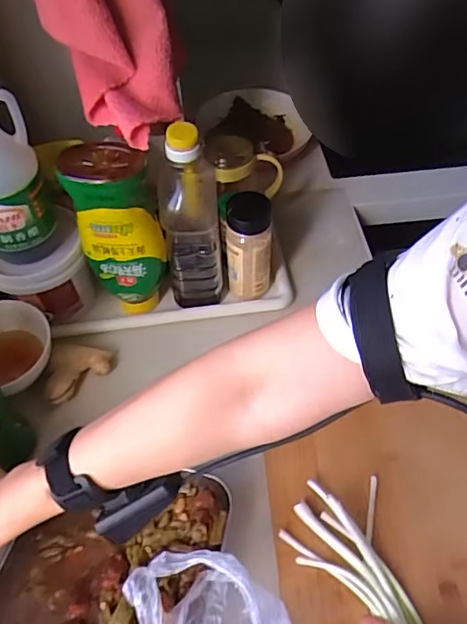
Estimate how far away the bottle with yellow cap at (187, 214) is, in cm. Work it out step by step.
Opposite edges: (182, 120), (196, 306)
Real span ≈ 23.2 cm
Apparent span = √((196 - 182)² + (306 - 120)²) = 187 px
Focal length ≈ 540 px
Distance from the camera = focal length × real span / apparent span = 540 × 23.2 / 187 = 67.0 cm
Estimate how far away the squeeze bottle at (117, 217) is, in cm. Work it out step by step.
Opposite edges: (96, 142), (135, 313)
Real span ≈ 21.3 cm
Apparent span = √((135 - 96)² + (313 - 142)²) = 175 px
Distance from the camera = focal length × real span / apparent span = 540 × 21.3 / 175 = 65.7 cm
